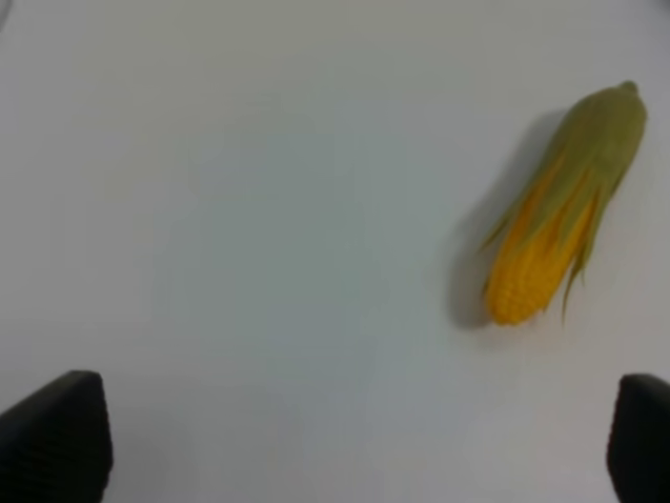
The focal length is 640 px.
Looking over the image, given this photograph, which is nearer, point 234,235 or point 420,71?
point 234,235

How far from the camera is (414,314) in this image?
0.391 meters

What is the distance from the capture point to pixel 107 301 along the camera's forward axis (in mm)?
391

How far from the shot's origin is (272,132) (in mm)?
455

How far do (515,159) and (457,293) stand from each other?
115mm

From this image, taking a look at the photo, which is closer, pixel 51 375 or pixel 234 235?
pixel 51 375

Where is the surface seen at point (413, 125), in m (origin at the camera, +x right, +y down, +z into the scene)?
(0.057, -0.090, 0.460)

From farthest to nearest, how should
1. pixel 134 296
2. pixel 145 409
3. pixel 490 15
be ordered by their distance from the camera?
pixel 490 15
pixel 134 296
pixel 145 409

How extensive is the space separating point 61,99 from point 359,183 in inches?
8.77

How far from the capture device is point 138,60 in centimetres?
47.9

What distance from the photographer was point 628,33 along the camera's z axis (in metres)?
0.498

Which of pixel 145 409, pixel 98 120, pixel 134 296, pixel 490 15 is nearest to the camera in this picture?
pixel 145 409

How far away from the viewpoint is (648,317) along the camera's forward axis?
393mm

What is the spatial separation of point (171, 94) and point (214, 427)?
24.5cm

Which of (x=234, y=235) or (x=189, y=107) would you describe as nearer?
(x=234, y=235)

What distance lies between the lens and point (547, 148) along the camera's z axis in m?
0.424

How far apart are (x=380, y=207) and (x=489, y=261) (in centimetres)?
8.0

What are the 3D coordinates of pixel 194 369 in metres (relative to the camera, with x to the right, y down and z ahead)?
(-0.081, 0.068, 0.370)

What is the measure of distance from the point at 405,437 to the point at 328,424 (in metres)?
0.043

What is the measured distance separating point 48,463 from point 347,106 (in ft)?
1.293

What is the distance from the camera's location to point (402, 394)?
36.5 centimetres

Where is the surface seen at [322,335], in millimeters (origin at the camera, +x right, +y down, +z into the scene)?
(-8, 50, 382)

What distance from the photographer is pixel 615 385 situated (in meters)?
0.372
